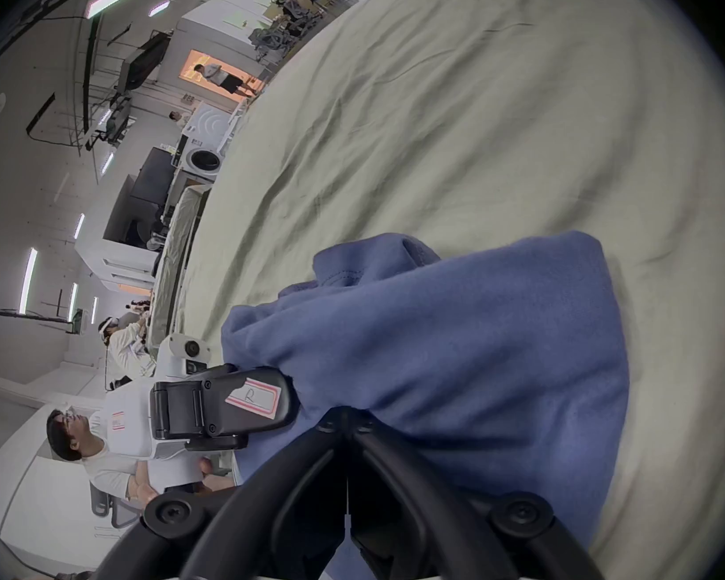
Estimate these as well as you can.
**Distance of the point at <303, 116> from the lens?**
29.9 cm

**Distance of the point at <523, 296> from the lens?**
7.3 cm

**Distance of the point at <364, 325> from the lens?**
9.6 cm

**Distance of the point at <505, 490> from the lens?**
6.4 cm

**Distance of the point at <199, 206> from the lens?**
149.5 cm

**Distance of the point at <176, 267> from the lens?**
133.0 cm

